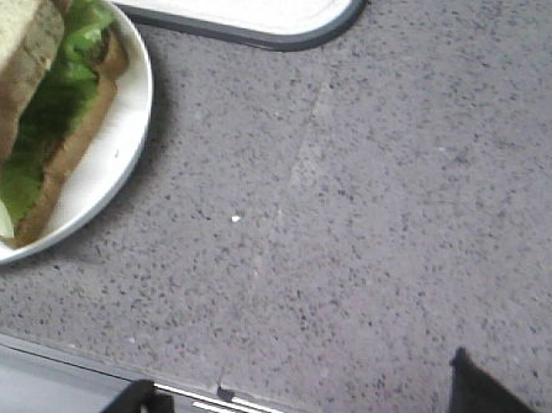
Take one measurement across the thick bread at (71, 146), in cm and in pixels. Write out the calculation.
Physical size ≈ 12.3 cm
Edge pixels: (26, 244), (120, 43)
Size in pixels = √((120 − 26)² + (244 − 43)²) = 222 px
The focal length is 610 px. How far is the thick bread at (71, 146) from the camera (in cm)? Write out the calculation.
Distance from the camera = focal length × physical size / size in pixels = 610 × 12.3 / 222 = 33.8 cm
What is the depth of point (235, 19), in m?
0.353
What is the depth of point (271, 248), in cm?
30.7
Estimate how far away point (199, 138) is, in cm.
33.4
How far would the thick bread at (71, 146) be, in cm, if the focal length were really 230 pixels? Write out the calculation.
Distance from the camera = focal length × physical size / size in pixels = 230 × 12.3 / 222 = 12.7 cm
